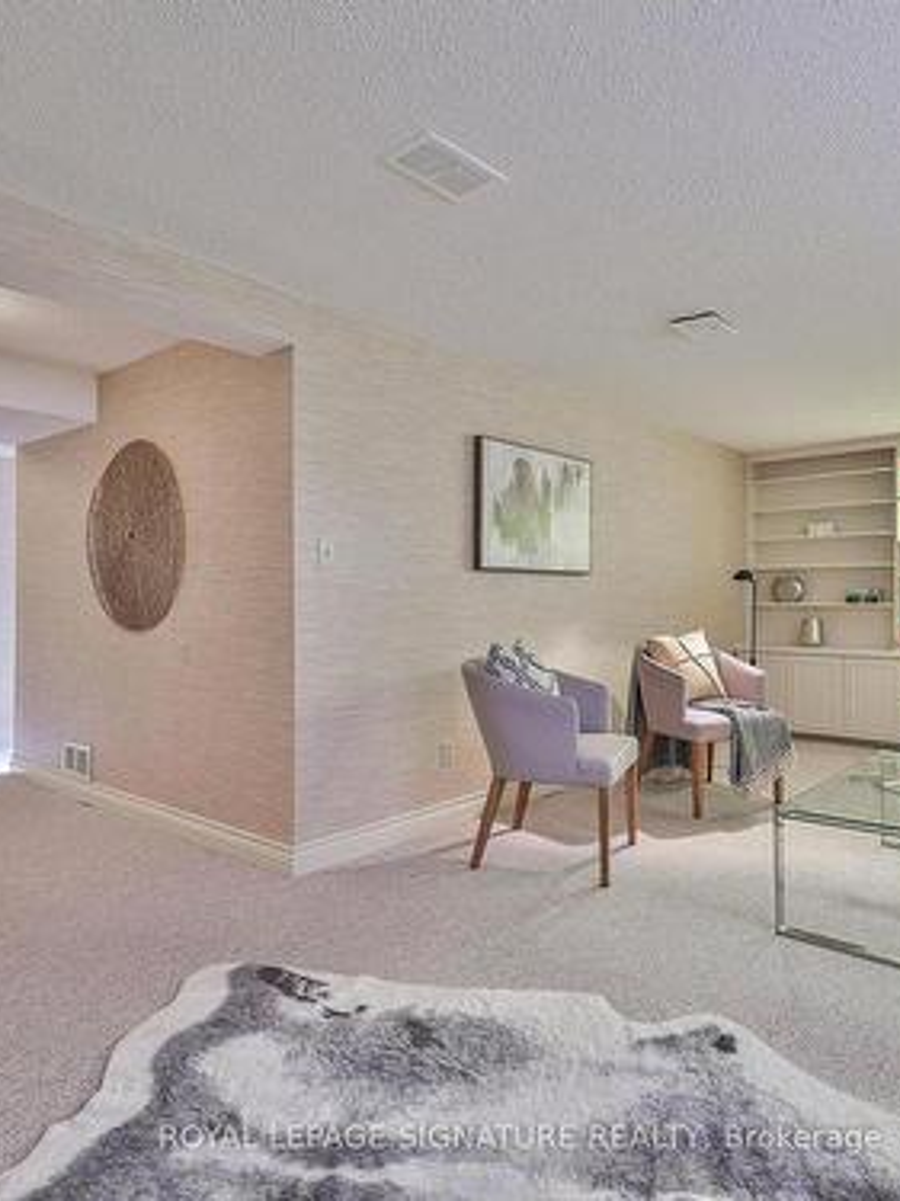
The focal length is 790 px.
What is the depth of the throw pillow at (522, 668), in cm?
351.8
